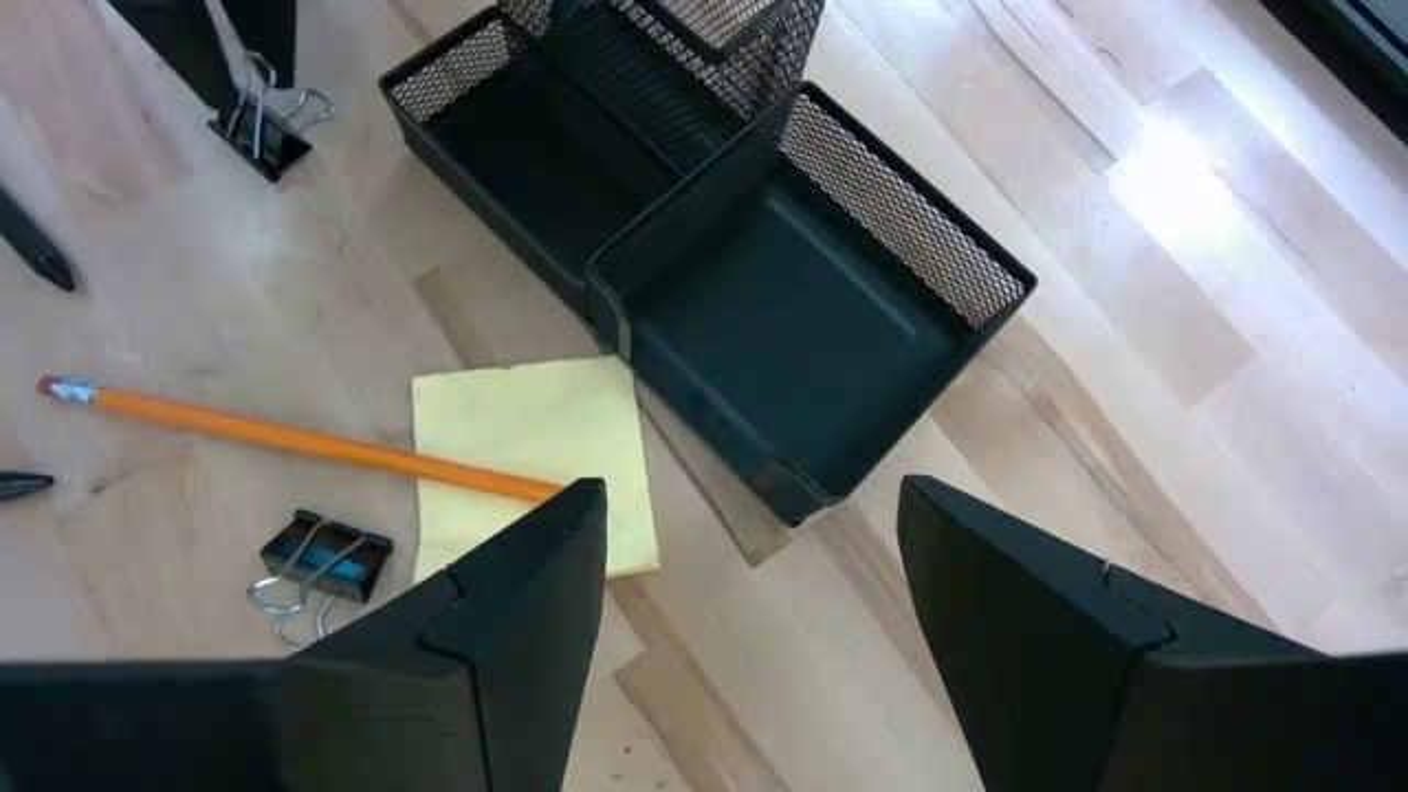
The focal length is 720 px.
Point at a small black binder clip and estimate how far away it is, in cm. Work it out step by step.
Location: (324, 553)
Opposite edges: (260, 556), (351, 600)
Apparent size = √((351 - 260)² + (600 - 556)²) = 101 px
Physical size ≈ 3.0 cm
Distance from the camera = focal length · physical size / apparent size = 720 · 3.0 / 101 = 21.4 cm
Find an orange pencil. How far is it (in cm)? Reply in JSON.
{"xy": [135, 405], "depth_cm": 23.4}
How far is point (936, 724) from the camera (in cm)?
23.5
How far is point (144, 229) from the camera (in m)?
0.257
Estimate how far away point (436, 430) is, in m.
0.245
